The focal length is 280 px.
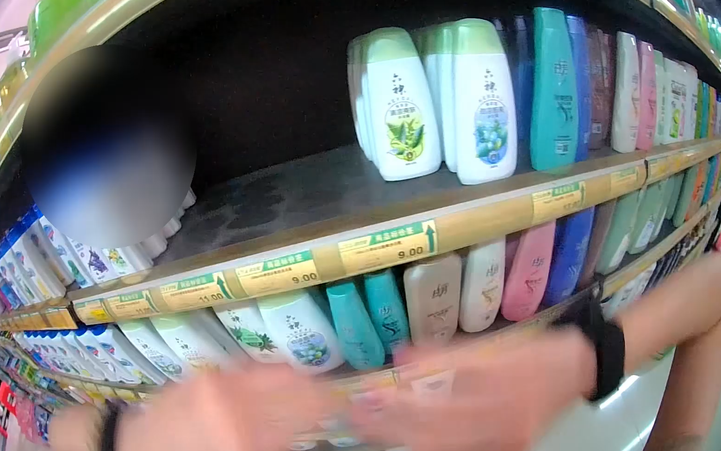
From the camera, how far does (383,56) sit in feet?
0.78

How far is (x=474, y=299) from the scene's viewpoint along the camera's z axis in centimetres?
37.8

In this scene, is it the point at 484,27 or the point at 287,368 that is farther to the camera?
the point at 287,368

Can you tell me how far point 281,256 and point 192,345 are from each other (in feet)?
0.84

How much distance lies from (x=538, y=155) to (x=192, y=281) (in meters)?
0.39

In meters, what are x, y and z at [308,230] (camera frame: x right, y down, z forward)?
(-0.048, 0.005, 0.262)

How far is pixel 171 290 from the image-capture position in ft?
0.81

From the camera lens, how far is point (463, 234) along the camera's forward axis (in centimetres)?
25.8

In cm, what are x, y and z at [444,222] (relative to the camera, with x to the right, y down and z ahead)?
(7.6, -0.3, 25.0)

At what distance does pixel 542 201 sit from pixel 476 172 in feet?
0.26

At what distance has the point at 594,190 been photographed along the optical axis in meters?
0.25

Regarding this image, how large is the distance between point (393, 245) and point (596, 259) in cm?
43.6

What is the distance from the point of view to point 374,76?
0.25m

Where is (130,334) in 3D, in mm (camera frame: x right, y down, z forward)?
(-379, 179, 328)

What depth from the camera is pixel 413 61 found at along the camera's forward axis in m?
0.24

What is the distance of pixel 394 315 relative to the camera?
0.38 m

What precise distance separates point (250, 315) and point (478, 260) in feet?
1.06

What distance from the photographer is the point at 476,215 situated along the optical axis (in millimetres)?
251

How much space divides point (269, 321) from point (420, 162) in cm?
26.7
